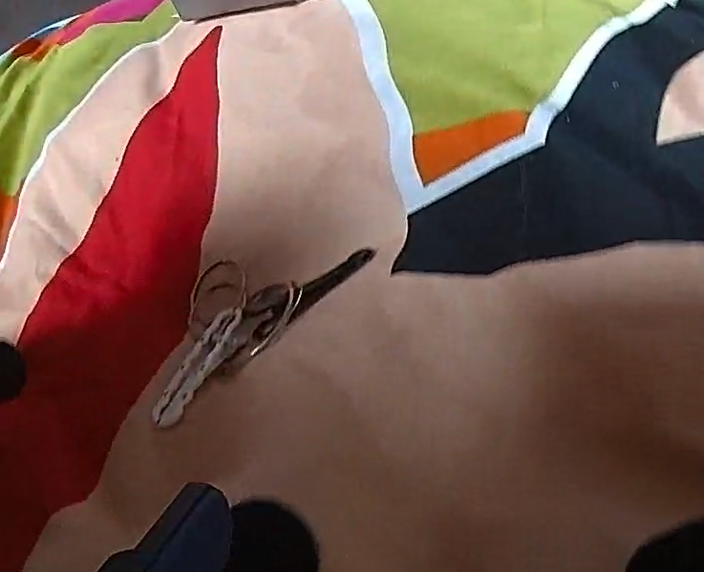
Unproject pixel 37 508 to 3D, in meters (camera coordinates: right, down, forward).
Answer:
(-0.108, 0.069, 0.165)

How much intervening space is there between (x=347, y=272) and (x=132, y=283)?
0.121m

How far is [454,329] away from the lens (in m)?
0.191

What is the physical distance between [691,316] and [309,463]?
0.121 metres

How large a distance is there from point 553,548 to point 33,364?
0.798ft

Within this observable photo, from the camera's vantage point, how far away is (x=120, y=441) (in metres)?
0.195

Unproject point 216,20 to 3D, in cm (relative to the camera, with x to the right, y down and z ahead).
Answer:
(-9.0, -16.3, 33.2)

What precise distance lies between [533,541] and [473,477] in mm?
27

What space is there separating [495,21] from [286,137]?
11.0 centimetres

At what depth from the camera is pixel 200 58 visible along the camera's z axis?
1.055 ft

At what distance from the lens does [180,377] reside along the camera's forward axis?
8.47 inches

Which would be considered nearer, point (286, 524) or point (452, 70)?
point (286, 524)

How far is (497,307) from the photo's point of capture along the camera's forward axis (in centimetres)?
18.8

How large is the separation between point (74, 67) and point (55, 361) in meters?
0.316

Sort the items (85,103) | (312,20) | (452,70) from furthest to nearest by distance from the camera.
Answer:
1. (85,103)
2. (312,20)
3. (452,70)

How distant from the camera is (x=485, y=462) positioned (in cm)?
16.0

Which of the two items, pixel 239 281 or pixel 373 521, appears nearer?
pixel 373 521

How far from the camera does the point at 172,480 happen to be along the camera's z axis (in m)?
0.174

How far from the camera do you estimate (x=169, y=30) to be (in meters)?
0.361

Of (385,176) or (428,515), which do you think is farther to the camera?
(385,176)

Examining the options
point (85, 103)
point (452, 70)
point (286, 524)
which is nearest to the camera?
point (286, 524)

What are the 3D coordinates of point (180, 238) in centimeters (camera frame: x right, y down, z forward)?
(-8.6, -2.4, 28.2)

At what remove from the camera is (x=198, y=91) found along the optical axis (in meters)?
0.314
